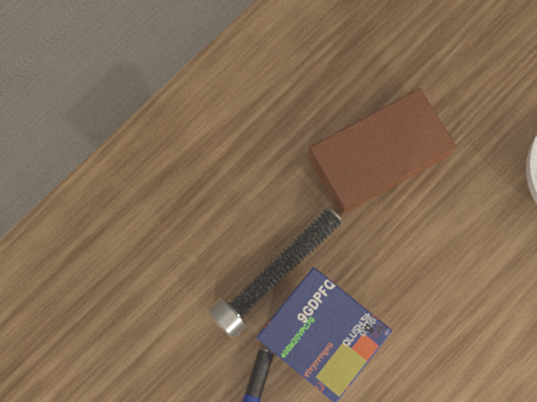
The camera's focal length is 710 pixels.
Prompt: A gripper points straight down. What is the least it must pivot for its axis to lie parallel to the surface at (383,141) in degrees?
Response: 90

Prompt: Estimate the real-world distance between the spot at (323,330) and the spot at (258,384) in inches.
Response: 5.9

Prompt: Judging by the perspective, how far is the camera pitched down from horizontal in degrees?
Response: 80

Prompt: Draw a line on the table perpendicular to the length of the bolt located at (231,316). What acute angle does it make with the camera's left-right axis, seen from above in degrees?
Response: 50

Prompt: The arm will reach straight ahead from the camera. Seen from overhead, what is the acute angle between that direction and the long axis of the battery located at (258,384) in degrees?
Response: 21

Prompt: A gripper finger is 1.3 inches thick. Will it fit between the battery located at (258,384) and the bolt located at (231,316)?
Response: nope

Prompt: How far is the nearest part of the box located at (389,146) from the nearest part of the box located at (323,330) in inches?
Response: 2.1

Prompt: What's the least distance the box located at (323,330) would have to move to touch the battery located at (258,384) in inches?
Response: 0.2

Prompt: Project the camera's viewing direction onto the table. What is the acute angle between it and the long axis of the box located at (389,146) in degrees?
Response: 65

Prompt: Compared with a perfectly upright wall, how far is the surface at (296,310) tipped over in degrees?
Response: 90

